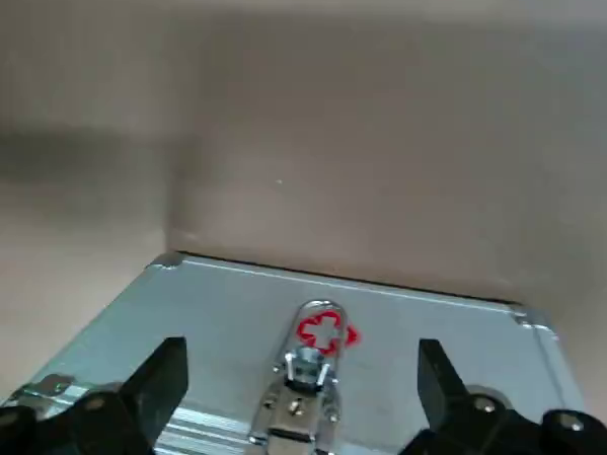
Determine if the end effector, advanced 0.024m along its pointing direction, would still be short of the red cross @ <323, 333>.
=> Yes.
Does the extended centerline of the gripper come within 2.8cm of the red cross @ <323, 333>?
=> Yes.
